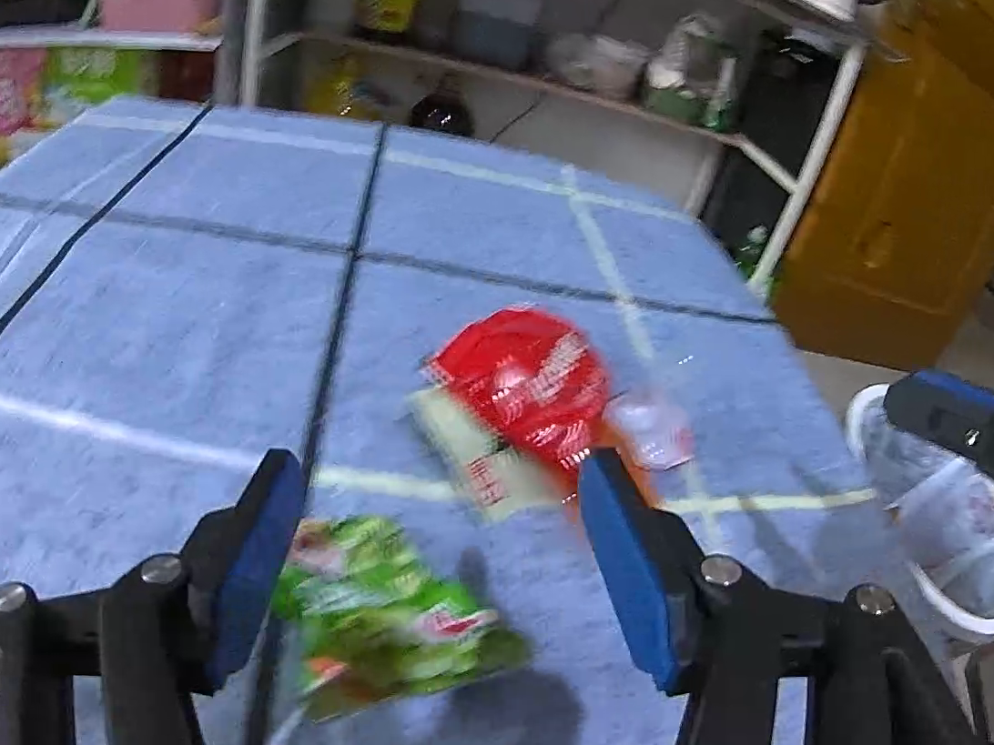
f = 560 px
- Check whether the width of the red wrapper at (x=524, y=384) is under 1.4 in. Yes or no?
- no
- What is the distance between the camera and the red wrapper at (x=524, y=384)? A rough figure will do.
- 22 cm
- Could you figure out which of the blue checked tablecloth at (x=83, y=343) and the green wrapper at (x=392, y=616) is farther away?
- the blue checked tablecloth
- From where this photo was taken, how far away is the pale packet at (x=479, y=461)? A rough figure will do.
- 20 cm
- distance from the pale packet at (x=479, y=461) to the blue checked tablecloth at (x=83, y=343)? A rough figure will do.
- 18 cm
